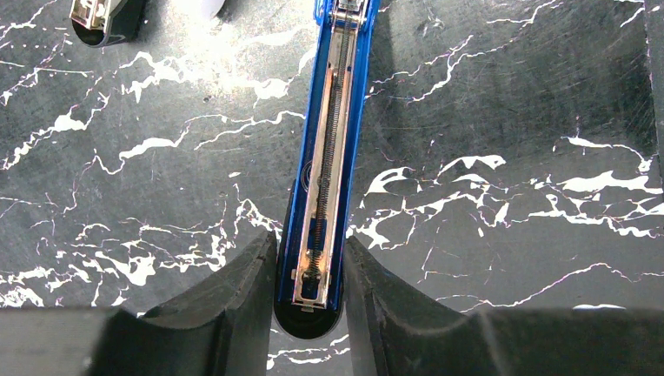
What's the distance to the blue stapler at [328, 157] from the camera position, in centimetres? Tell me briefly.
The depth of the blue stapler at [328, 157] is 15.4 centimetres.
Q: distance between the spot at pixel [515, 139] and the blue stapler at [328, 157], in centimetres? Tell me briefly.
distance from the spot at pixel [515, 139] to the blue stapler at [328, 157] is roughly 11.5 centimetres
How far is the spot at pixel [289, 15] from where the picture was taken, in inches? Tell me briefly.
The spot at pixel [289, 15] appears at a camera distance of 8.2 inches.
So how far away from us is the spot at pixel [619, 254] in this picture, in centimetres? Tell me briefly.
The camera is separated from the spot at pixel [619, 254] by 21.8 centimetres.
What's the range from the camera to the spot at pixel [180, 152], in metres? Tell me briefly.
From where the picture was taken, the spot at pixel [180, 152] is about 0.254 metres away.
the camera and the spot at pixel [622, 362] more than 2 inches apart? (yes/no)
No.
